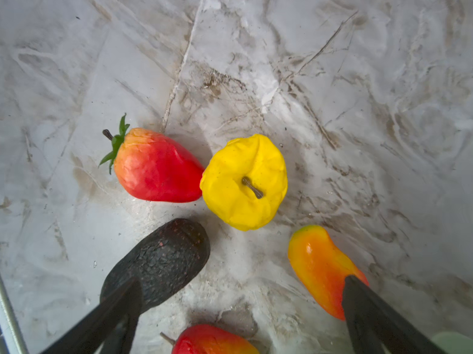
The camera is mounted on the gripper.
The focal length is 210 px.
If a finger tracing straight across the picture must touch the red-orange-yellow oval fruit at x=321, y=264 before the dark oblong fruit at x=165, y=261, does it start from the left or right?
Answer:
right
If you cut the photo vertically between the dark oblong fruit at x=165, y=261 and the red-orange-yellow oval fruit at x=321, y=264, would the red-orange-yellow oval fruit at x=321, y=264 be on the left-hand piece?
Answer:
no
